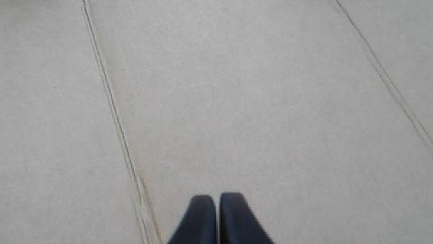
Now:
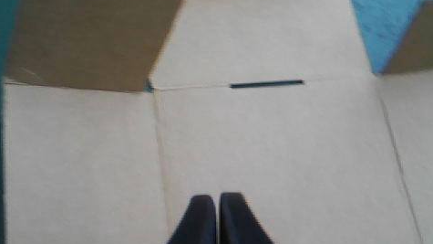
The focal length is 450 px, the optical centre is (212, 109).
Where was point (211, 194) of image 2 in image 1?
[146, 51]
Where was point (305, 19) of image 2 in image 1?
out of view
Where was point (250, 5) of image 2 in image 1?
out of view
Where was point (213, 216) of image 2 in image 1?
on the gripper
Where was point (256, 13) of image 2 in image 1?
out of view
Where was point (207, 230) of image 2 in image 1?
on the gripper
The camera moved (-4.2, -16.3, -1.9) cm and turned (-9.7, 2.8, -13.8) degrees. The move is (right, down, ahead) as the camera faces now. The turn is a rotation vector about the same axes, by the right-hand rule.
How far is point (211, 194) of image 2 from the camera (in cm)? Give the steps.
Match in image 1: (146, 51)
Lens distortion: small
Without the rotation = (146, 51) rotated by (9.7, -2.8, 13.8) degrees = (146, -47)
Parallax in y = -47 − 194 = -241 px
Pixels from centre = -47 − 109 = -156 px
Depth = (focal length × move down − pixels from centre × move ahead) ÷ parallax = (450 × (-16.3) − (-156) × (-1.9)) ÷ (-241) = (-7335 − 296.4) ÷ (-241) = -7631.4 ÷ (-241) = 31.7 cm
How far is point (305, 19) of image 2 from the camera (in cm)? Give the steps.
Match in image 1: out of view, so can't triangulate
Estimated depth ≈ 37.4 cm
